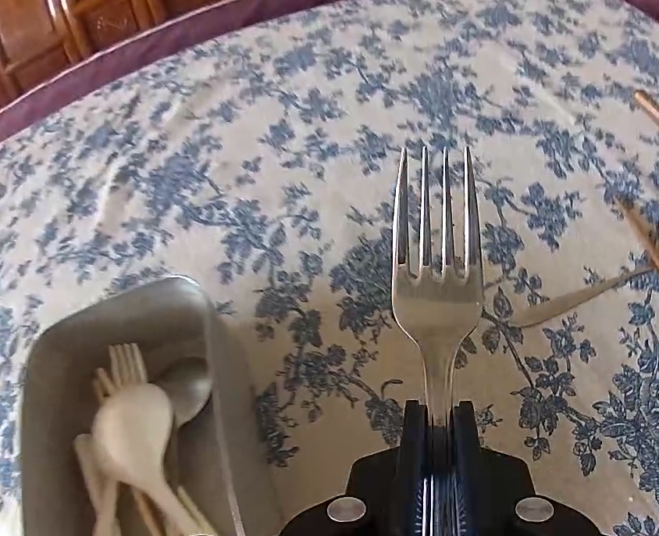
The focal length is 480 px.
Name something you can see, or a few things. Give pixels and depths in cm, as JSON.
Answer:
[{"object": "metal fork", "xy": [438, 307], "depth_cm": 13.6}, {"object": "grey tray", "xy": [51, 359], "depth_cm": 24.2}, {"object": "blue floral cloth", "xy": [301, 117], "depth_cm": 39.9}]

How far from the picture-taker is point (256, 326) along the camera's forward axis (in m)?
0.274

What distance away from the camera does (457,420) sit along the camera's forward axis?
106 millimetres

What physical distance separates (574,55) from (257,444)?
1.434ft

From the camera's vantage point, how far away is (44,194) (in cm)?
43.9

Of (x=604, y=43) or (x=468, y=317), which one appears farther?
(x=604, y=43)

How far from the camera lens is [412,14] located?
50.5 centimetres

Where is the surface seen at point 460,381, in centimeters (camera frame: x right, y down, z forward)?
(6.3, 5.6, 22.5)

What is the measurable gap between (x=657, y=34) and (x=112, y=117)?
635mm

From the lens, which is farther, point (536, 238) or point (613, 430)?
point (536, 238)

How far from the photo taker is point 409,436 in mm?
102

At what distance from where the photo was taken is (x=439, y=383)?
123 millimetres

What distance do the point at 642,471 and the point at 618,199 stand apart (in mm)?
180

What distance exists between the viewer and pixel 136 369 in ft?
0.848

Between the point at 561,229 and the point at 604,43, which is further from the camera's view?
the point at 604,43

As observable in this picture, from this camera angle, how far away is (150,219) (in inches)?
14.08

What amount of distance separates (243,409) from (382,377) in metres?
0.071

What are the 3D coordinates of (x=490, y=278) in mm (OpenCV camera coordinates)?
(90, 6, 258)
